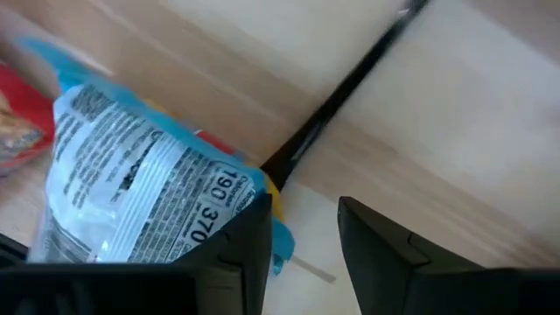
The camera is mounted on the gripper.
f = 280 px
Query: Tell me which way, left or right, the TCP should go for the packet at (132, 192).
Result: left
